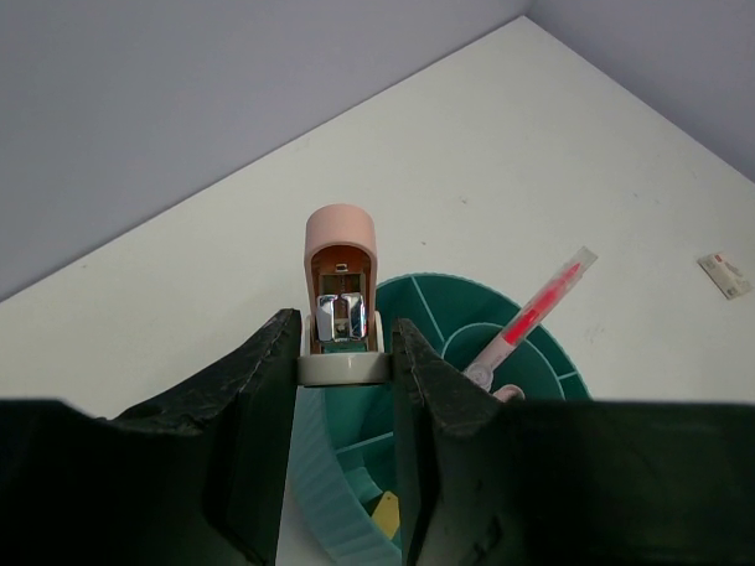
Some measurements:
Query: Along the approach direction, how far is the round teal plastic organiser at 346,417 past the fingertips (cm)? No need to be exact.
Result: ~2cm
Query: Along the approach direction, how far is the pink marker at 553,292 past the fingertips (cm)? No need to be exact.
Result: ~5cm
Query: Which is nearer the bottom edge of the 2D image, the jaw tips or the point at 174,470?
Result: the point at 174,470
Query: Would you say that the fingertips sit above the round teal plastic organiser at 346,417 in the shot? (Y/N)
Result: Y
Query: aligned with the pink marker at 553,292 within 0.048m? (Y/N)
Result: N
